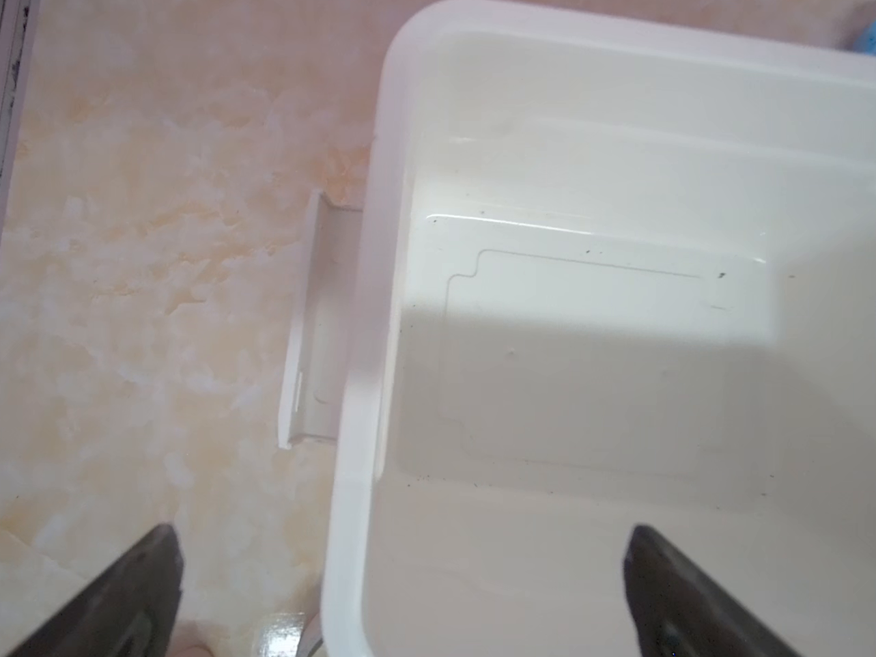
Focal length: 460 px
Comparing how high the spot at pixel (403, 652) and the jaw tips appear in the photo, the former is lower.
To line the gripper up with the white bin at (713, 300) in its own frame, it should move 237 mm right and 71 mm down.
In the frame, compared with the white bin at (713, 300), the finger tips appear lower.
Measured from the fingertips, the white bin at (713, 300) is 342 mm away.
